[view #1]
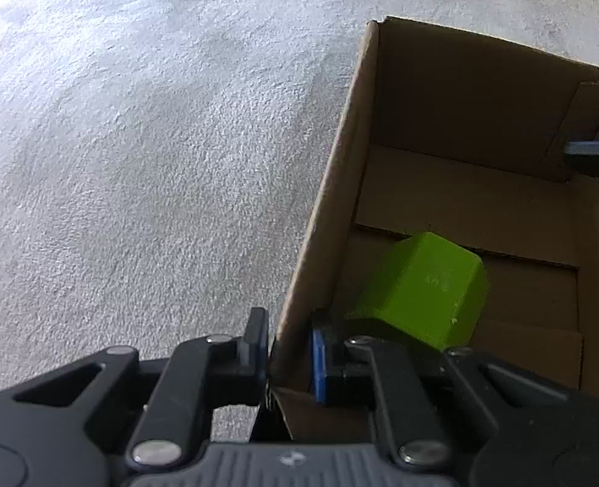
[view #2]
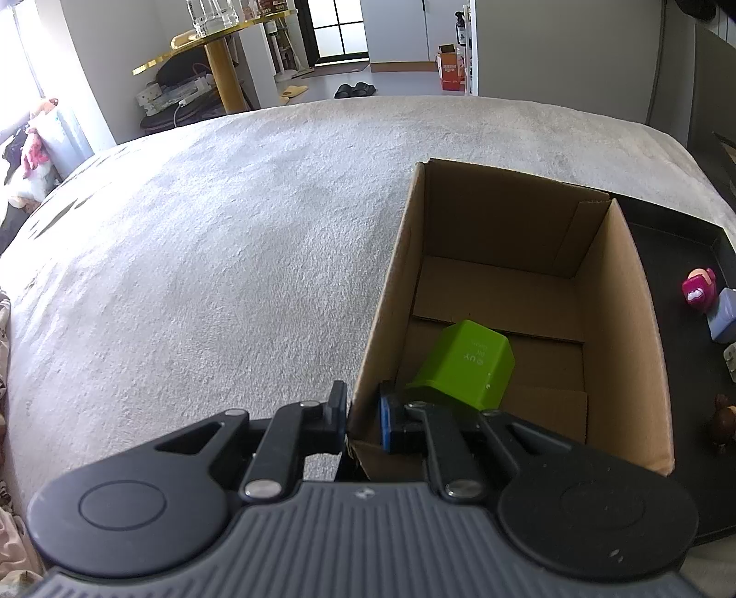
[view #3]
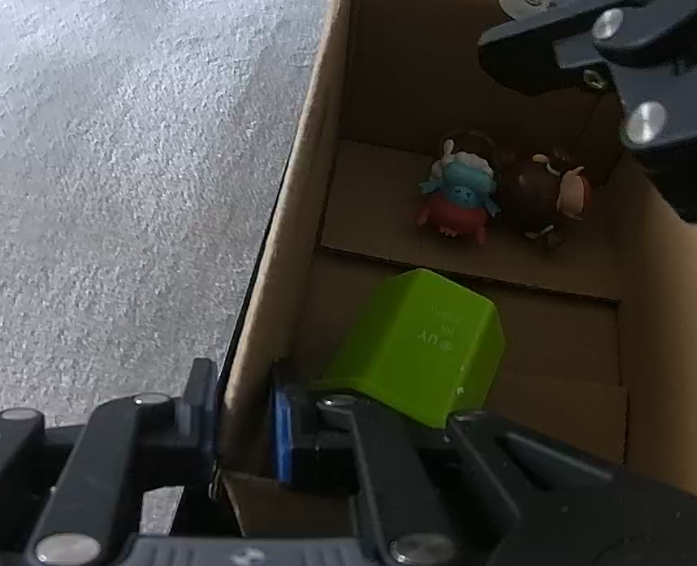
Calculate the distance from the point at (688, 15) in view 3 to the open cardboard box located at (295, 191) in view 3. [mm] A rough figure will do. 109
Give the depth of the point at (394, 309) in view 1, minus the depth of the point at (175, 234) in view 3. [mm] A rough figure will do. -79
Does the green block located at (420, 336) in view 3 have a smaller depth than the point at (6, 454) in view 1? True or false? false
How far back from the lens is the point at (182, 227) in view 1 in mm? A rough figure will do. 252
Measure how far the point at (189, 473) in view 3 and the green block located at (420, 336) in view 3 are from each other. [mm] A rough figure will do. 85
